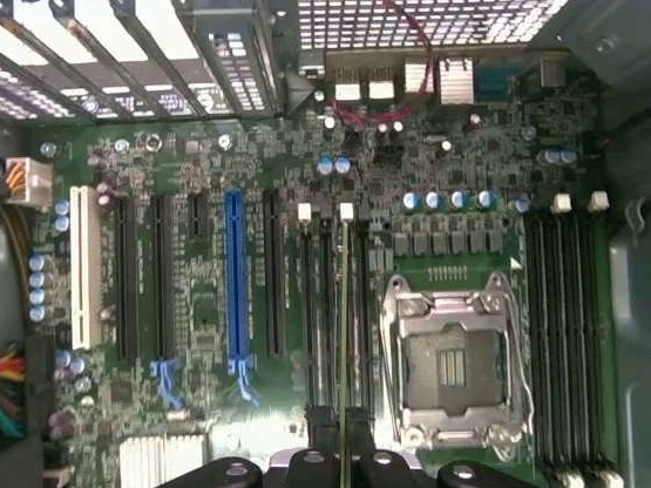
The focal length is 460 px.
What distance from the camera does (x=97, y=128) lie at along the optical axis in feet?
0.850

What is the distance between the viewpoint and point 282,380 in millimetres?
252

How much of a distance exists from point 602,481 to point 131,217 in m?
0.287

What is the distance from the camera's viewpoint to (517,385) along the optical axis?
0.832 ft

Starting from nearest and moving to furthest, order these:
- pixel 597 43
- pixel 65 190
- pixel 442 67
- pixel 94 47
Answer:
pixel 94 47, pixel 597 43, pixel 442 67, pixel 65 190

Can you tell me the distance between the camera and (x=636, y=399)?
244 millimetres

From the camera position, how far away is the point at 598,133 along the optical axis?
0.264 meters

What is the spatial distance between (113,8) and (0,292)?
0.546ft

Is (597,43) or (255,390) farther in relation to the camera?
(255,390)

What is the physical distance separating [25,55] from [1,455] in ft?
0.562

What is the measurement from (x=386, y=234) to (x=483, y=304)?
0.065 meters

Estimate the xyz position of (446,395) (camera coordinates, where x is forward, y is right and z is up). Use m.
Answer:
(0.251, 0.066, -0.083)

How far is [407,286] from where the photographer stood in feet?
0.838

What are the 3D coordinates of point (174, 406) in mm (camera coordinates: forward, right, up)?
(250, -83, -90)

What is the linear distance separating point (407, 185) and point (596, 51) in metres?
0.106

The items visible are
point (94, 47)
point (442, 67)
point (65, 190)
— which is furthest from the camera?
point (65, 190)

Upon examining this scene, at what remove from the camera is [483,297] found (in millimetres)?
253

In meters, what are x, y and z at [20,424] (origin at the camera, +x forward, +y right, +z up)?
(0.225, -0.154, -0.091)

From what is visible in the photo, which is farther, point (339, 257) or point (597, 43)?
point (339, 257)

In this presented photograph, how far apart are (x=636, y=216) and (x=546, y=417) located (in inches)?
4.59

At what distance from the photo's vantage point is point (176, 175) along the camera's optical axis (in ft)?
0.846

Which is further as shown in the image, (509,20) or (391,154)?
(391,154)

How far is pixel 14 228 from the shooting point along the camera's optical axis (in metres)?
0.244
